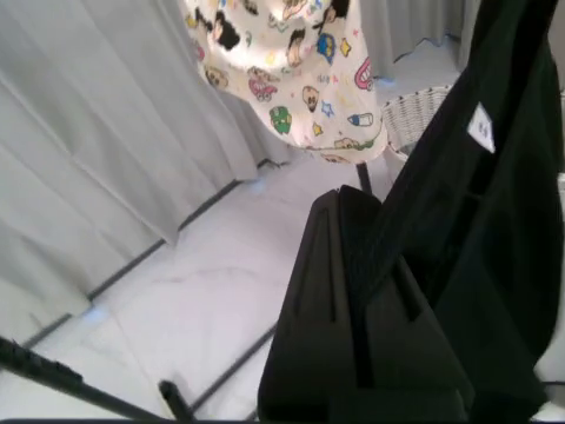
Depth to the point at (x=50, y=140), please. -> 112 cm
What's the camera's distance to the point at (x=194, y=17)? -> 62 cm
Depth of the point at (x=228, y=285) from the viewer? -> 127 cm
